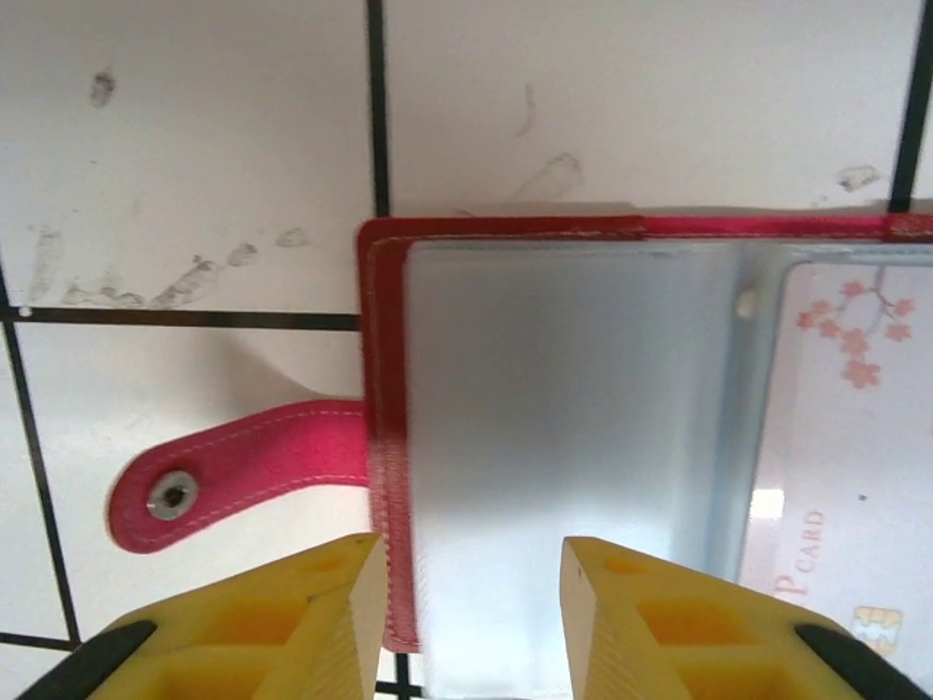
Are my fingertips within 110 millimeters of the pale card at pixel (853,467)?
yes
Need the left-right offset of the frosted sleeve at pixel (569,423) wrt the fingertips. (Unit: millimetres) Roughly is fine. Use signs: + is left.
-20
Please find the distance between the card holder at pixel (382,365) and the gripper's fingertips. (Unit: millimetres) Roughly is fine.
48
From where this photo was taken, how far away is the frosted sleeve at pixel (569,423) in millimetres? Roughly is fine.
120
